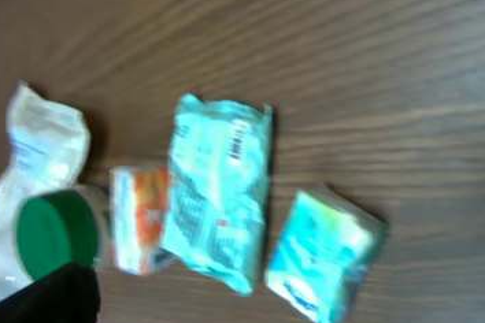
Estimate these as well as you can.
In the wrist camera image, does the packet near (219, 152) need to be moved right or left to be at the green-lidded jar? left
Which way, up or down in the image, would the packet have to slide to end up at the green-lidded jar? down
